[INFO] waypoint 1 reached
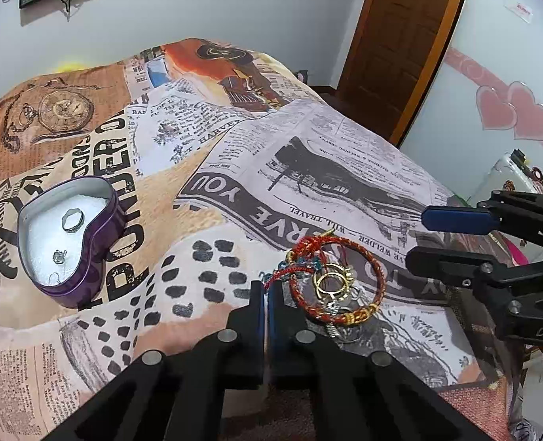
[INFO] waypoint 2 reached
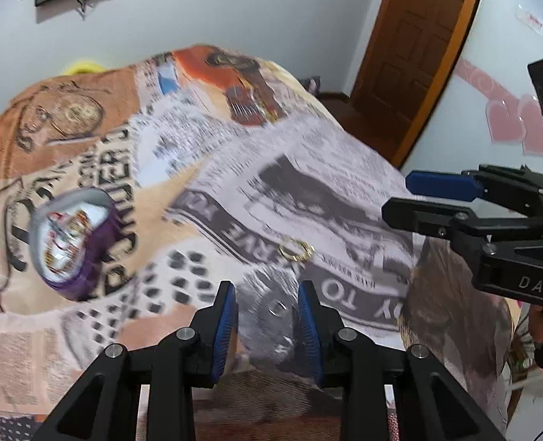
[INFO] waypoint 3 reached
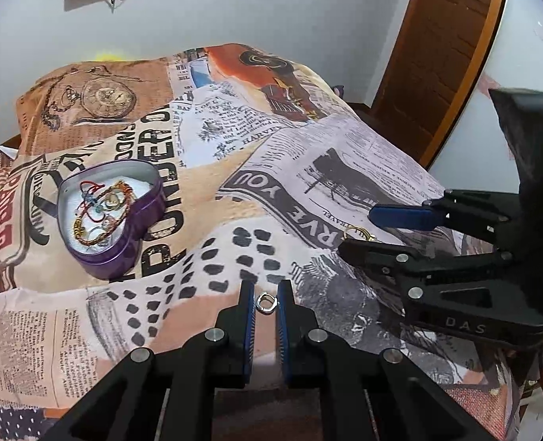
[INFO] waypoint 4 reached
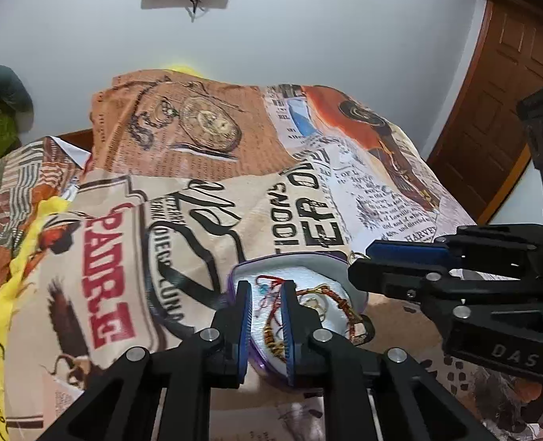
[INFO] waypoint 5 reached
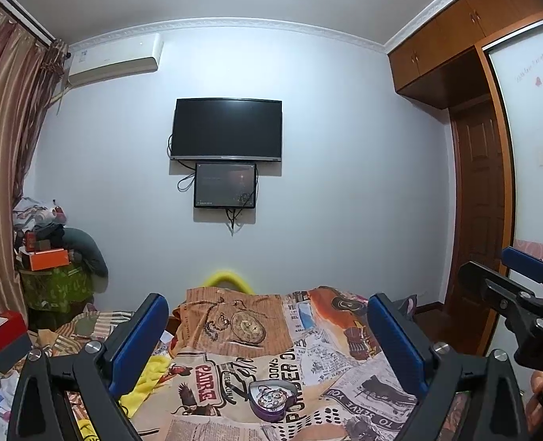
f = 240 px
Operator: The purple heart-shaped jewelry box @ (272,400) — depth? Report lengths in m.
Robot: 0.386 m
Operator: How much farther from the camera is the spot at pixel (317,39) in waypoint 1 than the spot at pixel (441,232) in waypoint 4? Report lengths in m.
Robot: 1.271 m
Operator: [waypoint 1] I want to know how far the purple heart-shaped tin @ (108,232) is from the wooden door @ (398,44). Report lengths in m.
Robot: 2.057 m
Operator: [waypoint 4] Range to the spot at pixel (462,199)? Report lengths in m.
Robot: 1.525 m
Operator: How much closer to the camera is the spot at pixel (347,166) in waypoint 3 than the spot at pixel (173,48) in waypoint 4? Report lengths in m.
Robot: 0.640 m
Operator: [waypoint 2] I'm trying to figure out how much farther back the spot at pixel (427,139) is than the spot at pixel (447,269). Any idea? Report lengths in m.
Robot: 0.817 m
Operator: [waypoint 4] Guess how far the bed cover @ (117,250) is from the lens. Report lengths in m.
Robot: 0.159 m
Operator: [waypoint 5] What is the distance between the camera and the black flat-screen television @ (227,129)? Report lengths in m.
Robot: 1.505 m
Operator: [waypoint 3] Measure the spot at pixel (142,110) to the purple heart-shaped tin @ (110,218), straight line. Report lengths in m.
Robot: 0.378 m
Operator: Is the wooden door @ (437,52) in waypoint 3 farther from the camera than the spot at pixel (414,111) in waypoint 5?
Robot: No
